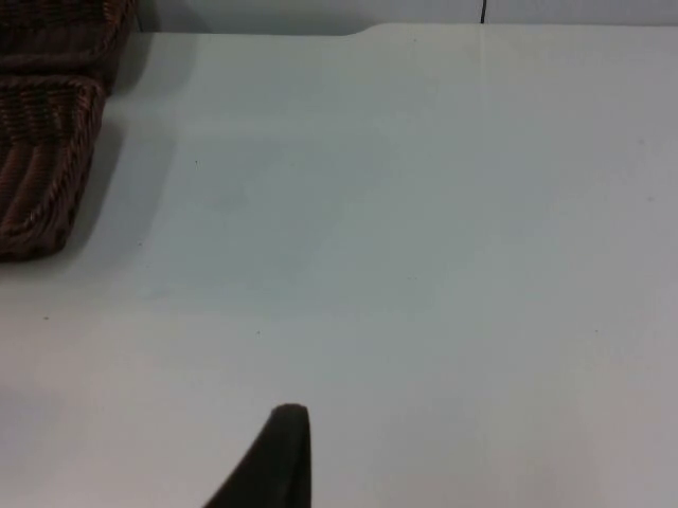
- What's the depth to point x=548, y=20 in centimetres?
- 72.0 centimetres
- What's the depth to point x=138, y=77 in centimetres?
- 68.1 centimetres
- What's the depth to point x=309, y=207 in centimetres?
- 54.7 centimetres
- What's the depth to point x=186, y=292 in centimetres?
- 49.3 centimetres
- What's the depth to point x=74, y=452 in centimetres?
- 41.3 centimetres
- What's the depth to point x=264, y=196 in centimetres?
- 55.8 centimetres
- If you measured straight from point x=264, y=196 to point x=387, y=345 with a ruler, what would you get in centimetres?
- 18.5 centimetres
